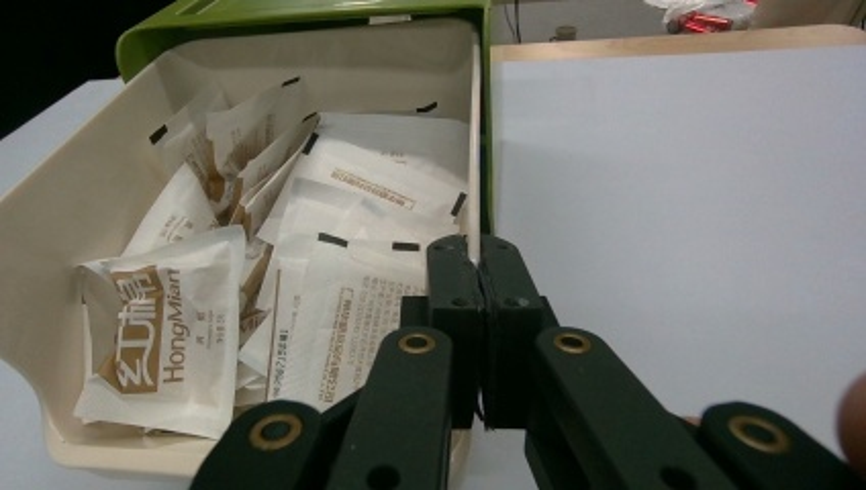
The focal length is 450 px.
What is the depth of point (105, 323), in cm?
14.6
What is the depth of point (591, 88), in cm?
35.0
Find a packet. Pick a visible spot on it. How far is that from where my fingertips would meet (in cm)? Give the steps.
Where the fingertips would meet: at (467, 270), depth ≈ 11.2 cm
Packet: at (164, 331), depth ≈ 14.3 cm
Forward = object depth − fingertip depth = 14.3 − 11.2 = 3.1 cm
Right of the fingertips ≈ -9.6 cm
Down from the fingertips ≈ 2.2 cm
Straight-line distance = √(forward² + right² + down²) = √(3.1² + (-9.6)² + 2.2²) = 10.3 cm
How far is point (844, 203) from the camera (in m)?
0.236
